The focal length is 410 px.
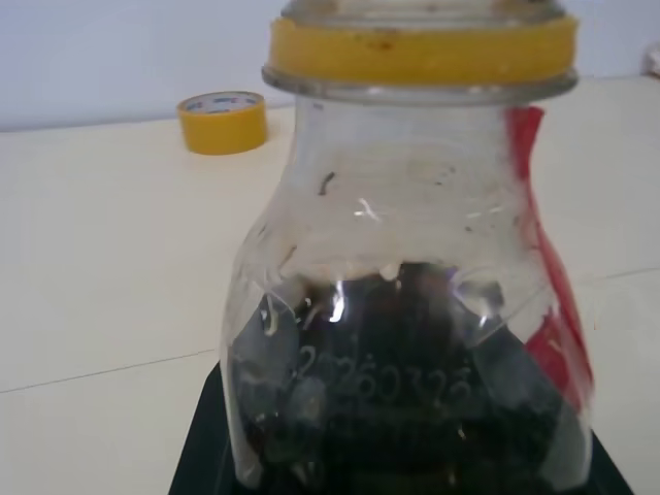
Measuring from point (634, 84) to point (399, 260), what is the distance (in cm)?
58.2

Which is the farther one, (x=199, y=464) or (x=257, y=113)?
(x=257, y=113)

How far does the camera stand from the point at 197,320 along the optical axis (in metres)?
0.203

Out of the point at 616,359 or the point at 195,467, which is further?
the point at 616,359

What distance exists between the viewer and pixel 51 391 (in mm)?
169

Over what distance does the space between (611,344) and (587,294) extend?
0.035 meters

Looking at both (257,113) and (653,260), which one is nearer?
(653,260)

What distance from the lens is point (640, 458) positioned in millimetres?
142

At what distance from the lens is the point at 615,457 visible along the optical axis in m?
0.143

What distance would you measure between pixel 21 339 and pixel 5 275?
0.216 feet

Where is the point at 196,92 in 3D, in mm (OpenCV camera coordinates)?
(-156, -185, 472)

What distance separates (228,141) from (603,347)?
0.332 m

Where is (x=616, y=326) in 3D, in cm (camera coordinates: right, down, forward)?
(13.9, 3.7, 19.4)

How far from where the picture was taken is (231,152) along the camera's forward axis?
38.7 centimetres

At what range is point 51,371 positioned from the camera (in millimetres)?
177

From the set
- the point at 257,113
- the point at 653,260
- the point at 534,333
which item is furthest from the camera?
the point at 257,113

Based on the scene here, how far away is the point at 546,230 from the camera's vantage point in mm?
251

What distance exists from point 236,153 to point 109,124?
0.615 feet

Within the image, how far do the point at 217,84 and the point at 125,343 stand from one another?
37.1cm

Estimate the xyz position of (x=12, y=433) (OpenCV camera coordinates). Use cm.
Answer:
(-12.2, 7.1, 15.3)

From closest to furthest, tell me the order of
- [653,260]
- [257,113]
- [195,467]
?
[195,467] < [653,260] < [257,113]

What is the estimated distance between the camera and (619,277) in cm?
22.3

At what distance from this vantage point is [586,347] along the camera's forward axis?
0.185 metres
